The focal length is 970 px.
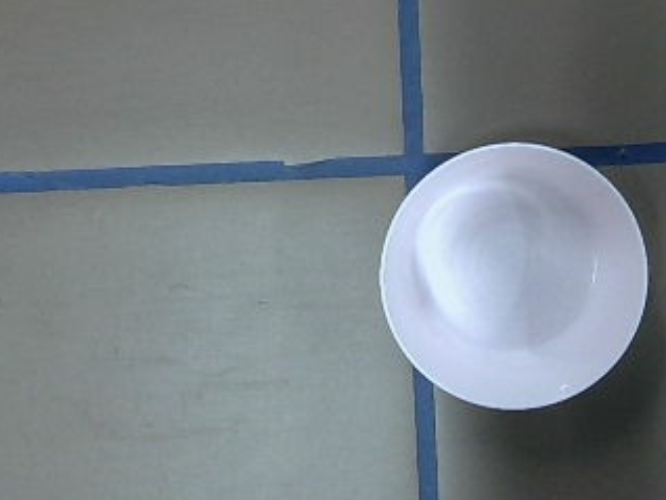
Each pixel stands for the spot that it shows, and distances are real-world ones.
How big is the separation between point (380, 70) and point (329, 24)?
0.033 meters

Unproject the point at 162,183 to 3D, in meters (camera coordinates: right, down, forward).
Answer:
(-0.083, -0.033, 0.487)

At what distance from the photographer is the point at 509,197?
46.2 centimetres

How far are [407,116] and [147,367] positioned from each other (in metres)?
0.179

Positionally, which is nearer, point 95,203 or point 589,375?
point 589,375

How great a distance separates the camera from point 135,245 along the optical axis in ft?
1.617

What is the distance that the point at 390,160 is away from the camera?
47.2cm

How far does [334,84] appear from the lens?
0.471m

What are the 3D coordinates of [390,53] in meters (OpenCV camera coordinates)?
(0.028, -0.095, 0.466)

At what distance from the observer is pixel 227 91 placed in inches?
18.81

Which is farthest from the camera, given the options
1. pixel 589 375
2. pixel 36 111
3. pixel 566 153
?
pixel 36 111

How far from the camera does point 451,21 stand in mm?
460

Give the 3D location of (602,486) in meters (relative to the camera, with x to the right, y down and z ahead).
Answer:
(0.133, 0.117, 0.478)

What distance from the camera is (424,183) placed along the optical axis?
0.429 meters

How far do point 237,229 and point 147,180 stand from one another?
5.0 cm

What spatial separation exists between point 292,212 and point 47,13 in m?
0.153

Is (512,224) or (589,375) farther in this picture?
(512,224)

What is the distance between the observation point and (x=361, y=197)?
47.6 centimetres

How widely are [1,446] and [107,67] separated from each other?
0.646 ft

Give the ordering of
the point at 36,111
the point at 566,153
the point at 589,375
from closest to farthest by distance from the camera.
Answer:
the point at 589,375 < the point at 566,153 < the point at 36,111

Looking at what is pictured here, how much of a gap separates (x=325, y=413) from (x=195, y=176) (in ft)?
0.437

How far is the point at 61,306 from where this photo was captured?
501mm
